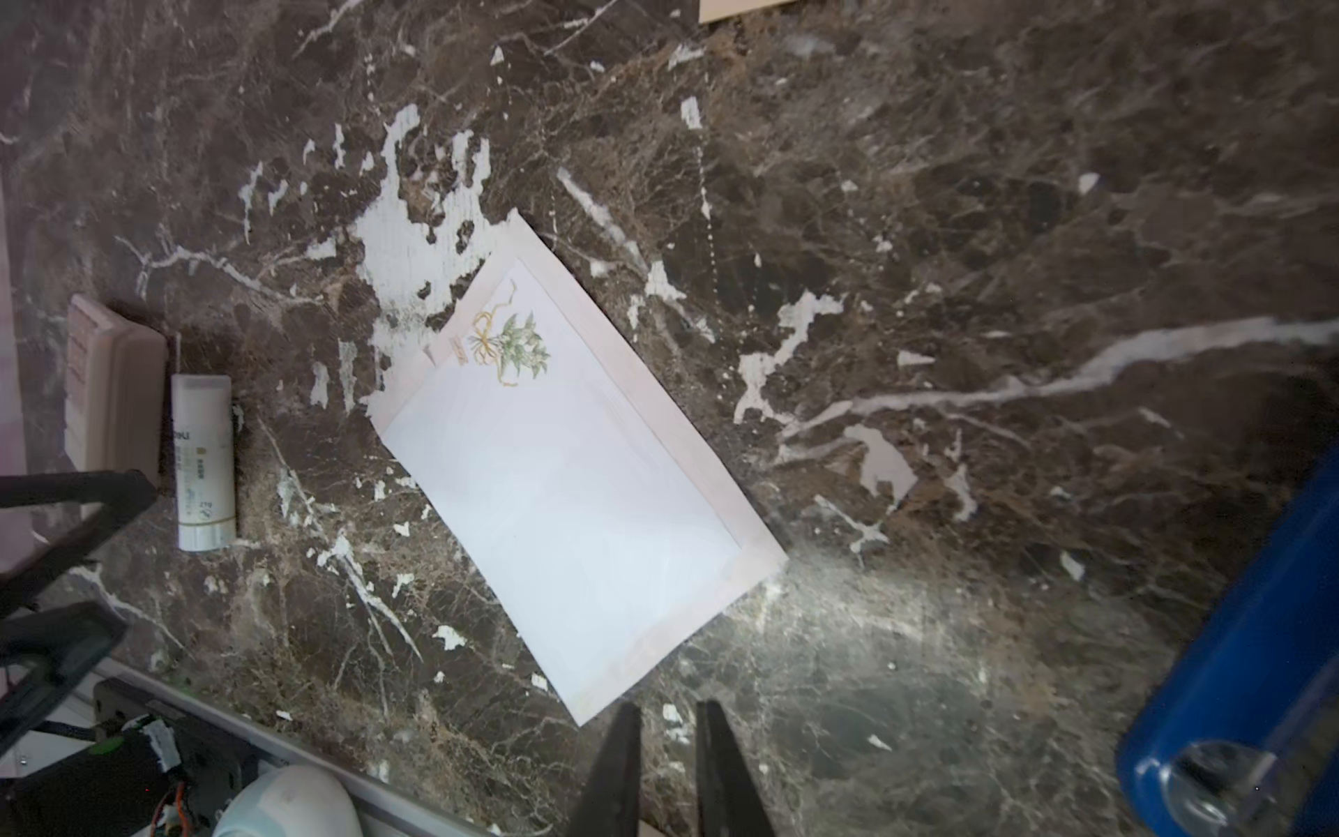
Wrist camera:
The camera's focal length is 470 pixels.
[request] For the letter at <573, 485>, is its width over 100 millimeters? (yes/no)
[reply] yes
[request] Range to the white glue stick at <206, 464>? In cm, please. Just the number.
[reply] 27.4
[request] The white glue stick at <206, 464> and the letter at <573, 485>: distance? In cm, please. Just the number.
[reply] 24.4
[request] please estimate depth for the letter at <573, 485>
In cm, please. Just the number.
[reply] 19.7
